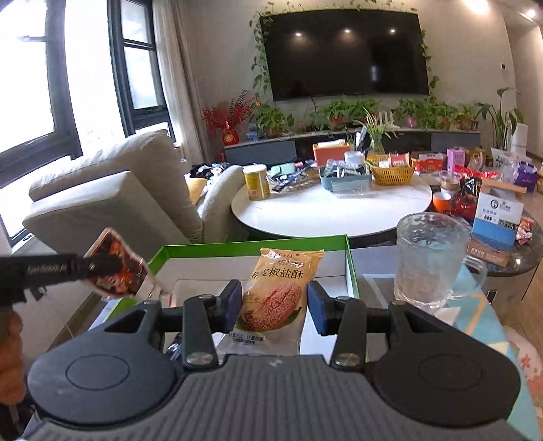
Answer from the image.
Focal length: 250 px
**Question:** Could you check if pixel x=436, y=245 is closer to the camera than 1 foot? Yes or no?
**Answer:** yes

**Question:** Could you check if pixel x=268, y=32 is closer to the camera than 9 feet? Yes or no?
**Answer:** yes

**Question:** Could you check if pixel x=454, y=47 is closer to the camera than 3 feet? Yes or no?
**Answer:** no

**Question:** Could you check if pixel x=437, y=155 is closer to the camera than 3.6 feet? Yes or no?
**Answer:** no

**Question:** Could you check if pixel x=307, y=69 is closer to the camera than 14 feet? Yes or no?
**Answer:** yes

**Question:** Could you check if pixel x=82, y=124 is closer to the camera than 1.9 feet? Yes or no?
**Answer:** no

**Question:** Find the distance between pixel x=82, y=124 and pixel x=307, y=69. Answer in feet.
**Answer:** Best guess: 6.4 feet.

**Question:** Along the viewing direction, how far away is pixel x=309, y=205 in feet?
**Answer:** 2.7 feet or so.

